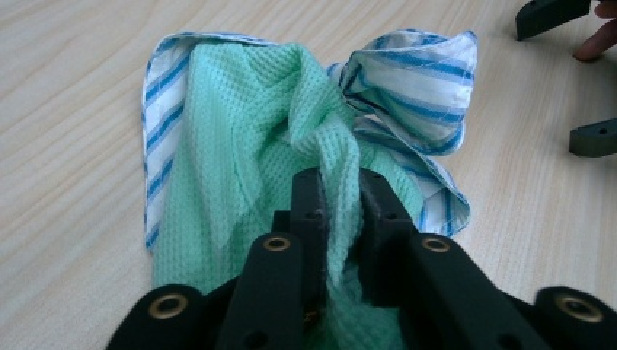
The z-distance from the camera to the spot at pixel (476, 115) is 178 millimetres.
The scene depth at the spot at pixel (296, 282) is 58 millimetres.
The spot at pixel (312, 218) appears at a camera distance of 79 millimetres.
Measured from the camera, the spot at pixel (172, 44) is 145 millimetres away.
The vector from the spot at pixel (591, 197) to the spot at pixel (172, 44) has a length of 224 millimetres.
The spot at pixel (149, 251) is at a depth of 111 millimetres.
